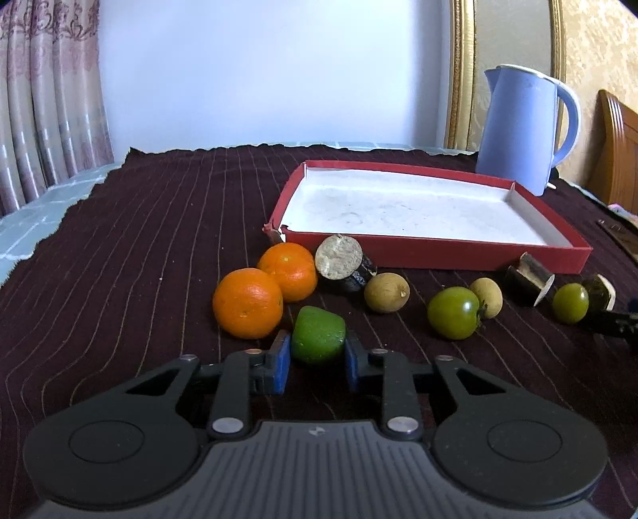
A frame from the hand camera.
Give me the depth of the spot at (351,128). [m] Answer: 0.87 m
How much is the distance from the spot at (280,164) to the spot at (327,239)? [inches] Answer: 13 in
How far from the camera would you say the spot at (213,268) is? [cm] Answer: 24 cm
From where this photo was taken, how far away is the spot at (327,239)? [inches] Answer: 8 in
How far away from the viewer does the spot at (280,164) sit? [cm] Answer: 49 cm
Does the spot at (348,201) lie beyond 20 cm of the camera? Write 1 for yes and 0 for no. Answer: 1
